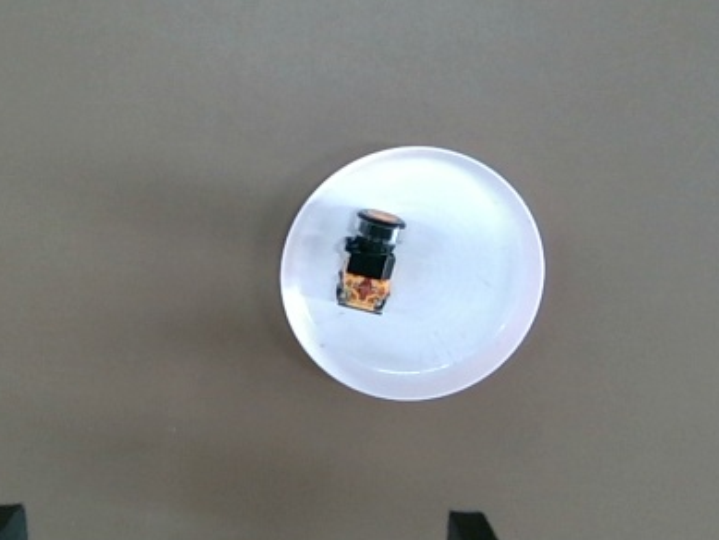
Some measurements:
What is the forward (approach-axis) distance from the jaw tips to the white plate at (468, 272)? 35 cm
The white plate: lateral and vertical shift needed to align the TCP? 14 cm right, 1 cm up
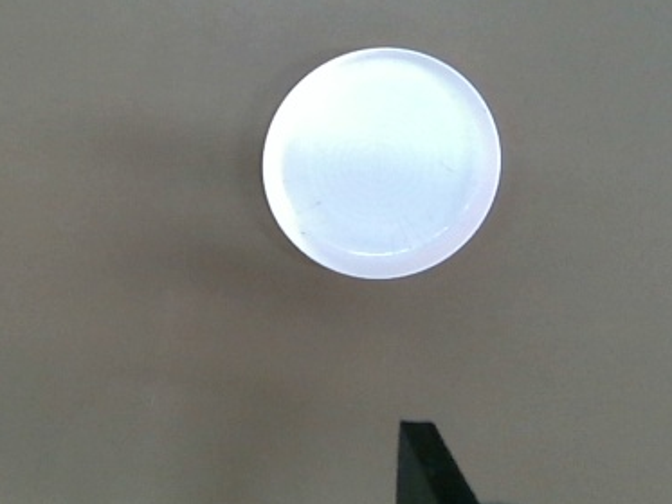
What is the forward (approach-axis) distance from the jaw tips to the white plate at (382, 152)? 40 cm
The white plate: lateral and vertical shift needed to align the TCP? 12 cm right, 4 cm up
